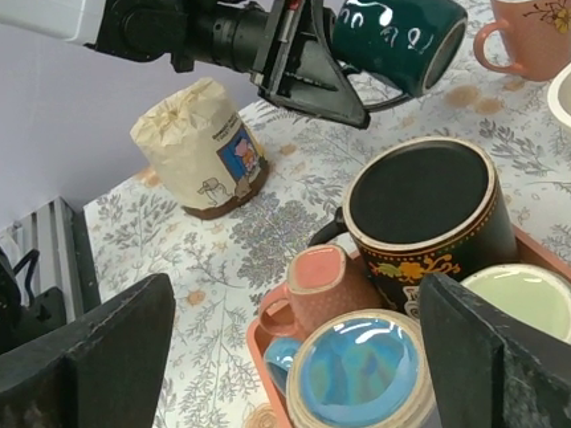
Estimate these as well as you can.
If the blue mug at <349, 376> were put where the green mug at <399, 23> is and the green mug at <399, 23> where the blue mug at <349, 376> is, would the green mug at <399, 23> be moving away from the camera? no
When the gripper slides sideways to push the green mug at <399, 23>, which side of the gripper leads, right or left, from the camera's view? right
If the picture stays fixed, which way must the frame move to put the green mug at <399, 23> in the centre, left or right? right
If a scanner read this picture from top to bottom, which of the green mug at <399, 23> or the blue mug at <349, 376> would get scanned last? the blue mug
